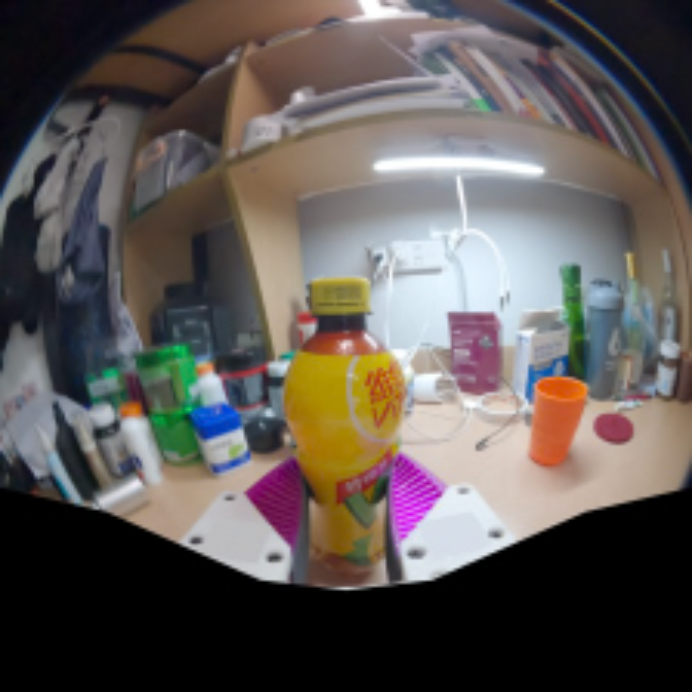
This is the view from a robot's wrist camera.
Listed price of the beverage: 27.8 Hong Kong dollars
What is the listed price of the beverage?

27.8 Hong Kong dollars

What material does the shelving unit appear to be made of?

Wood or wood-effect board

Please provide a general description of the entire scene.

A gripper is holding a yellow-labelled drink bottle in front of a cluttered desk. Various containers, cables and a cup are on the desk, with books and papers on the shelf above. Clothes hang on the left, and a bright light illuminates the workspace.

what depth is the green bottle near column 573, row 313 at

About 392 mm

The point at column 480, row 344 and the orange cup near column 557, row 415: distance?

About 252 mm

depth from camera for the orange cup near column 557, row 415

About 219 mm

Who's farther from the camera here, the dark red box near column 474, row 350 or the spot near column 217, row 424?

The dark red box

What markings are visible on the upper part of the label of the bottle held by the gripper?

Large red characters

